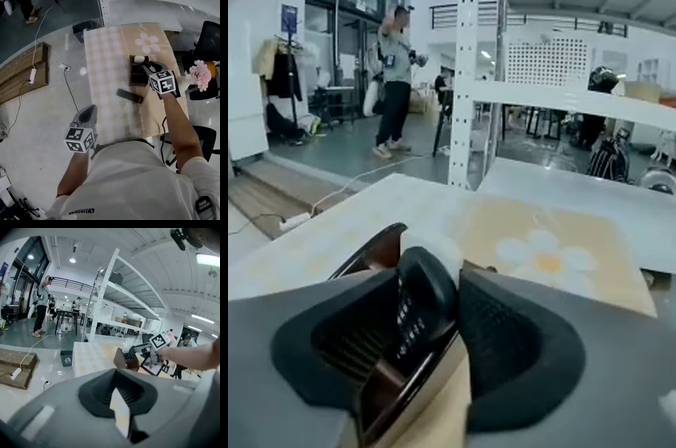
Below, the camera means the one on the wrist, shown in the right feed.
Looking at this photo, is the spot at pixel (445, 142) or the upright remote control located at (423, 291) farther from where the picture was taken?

the spot at pixel (445, 142)

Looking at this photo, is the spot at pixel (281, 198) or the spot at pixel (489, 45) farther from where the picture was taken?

the spot at pixel (489, 45)

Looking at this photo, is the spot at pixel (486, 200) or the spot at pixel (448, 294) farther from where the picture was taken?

the spot at pixel (486, 200)

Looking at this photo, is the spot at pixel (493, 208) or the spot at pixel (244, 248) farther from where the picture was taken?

the spot at pixel (244, 248)

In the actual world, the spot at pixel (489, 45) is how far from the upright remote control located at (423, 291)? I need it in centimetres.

620.8 cm

